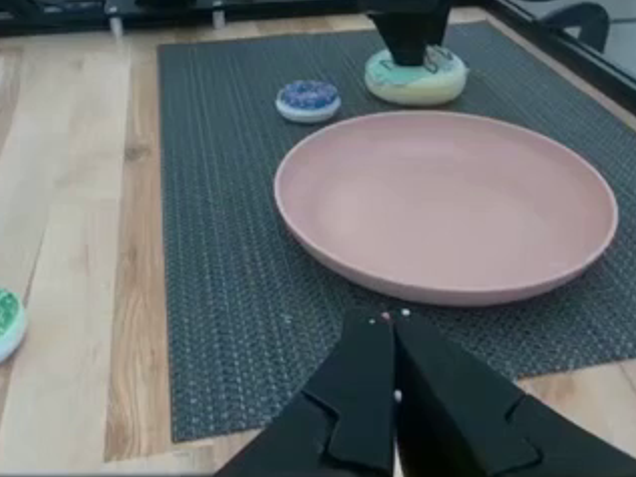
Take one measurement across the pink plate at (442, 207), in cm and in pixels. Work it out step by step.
Physical size ≈ 18.7 cm
Edges: (278, 201), (617, 216)
Apparent size = √((617 − 278)² + (216 − 201)²) = 339 px
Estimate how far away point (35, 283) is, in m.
0.35
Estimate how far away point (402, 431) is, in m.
0.09
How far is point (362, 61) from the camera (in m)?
0.61
